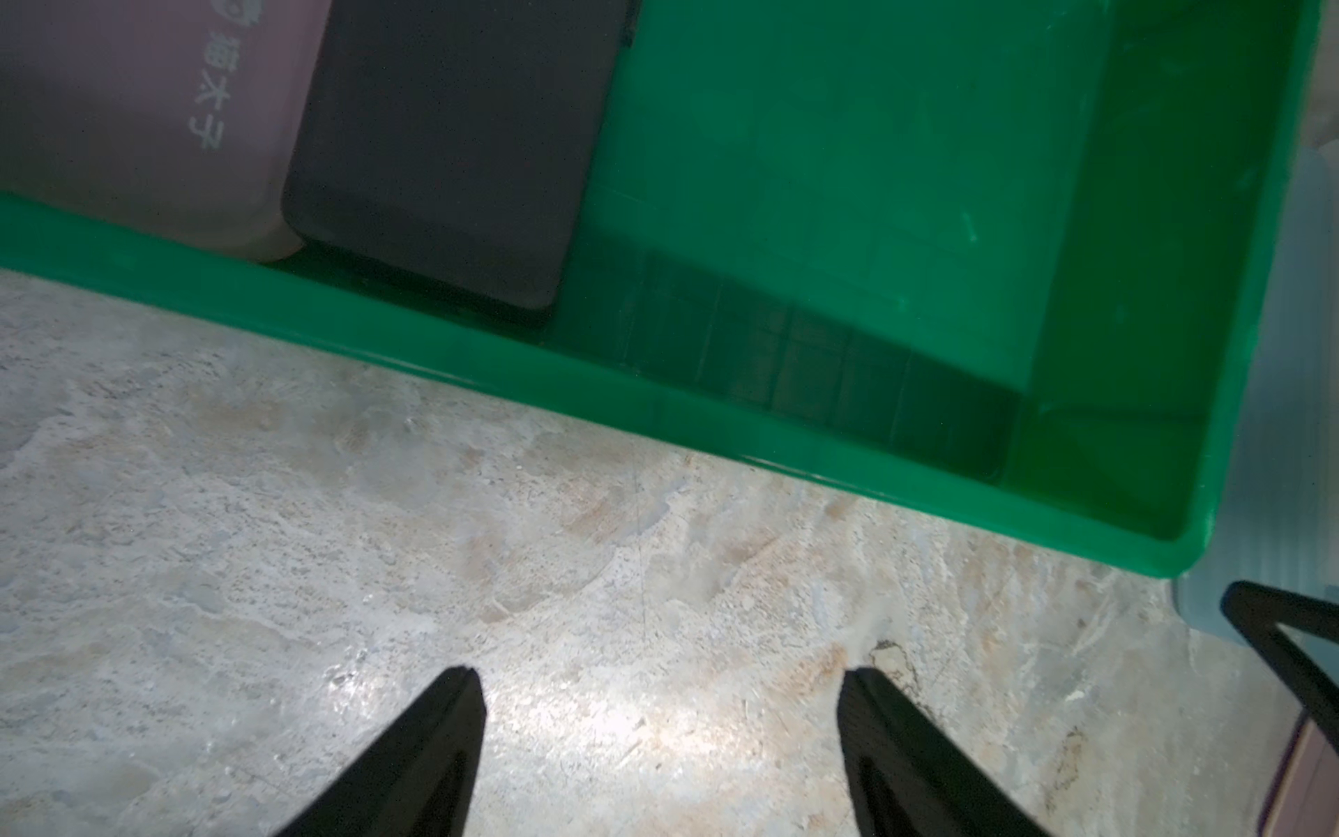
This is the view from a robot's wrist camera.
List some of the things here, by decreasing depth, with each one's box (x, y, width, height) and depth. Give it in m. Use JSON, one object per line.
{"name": "green plastic bin", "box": [0, 0, 1320, 576], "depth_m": 0.193}
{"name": "black plastic part", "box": [283, 0, 352, 312], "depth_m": 0.119}

